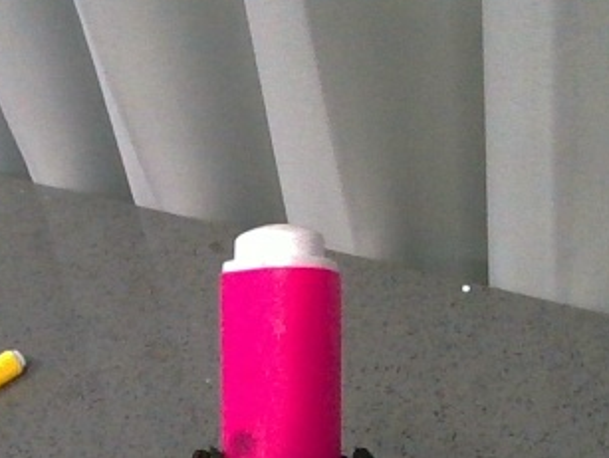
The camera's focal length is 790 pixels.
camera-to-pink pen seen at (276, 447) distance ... 0.090 m.
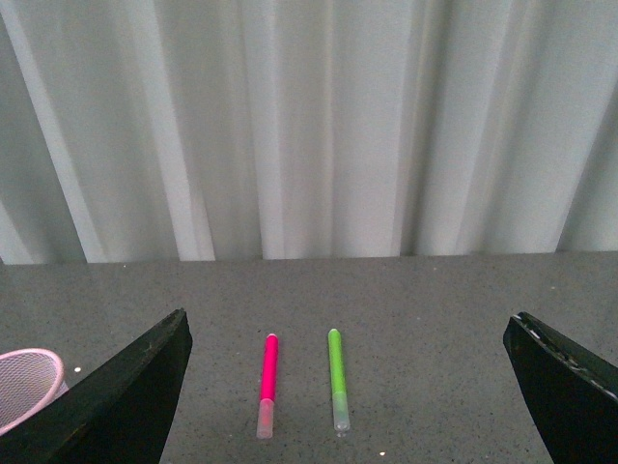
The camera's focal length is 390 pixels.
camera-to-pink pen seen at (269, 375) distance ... 0.431 m.
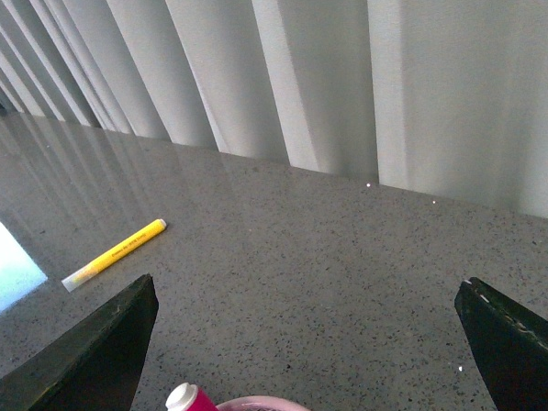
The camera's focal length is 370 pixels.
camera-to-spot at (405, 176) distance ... 0.433 m.
